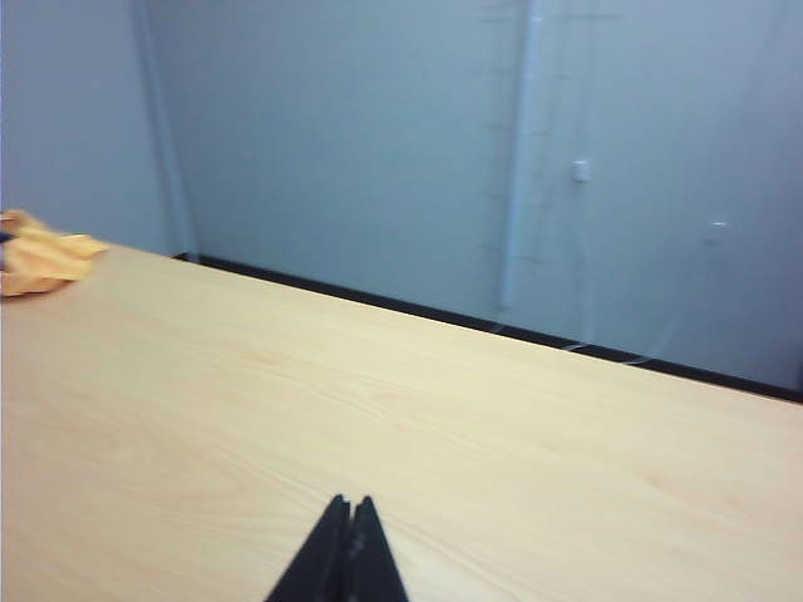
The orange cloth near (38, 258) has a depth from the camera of 94.6 cm.
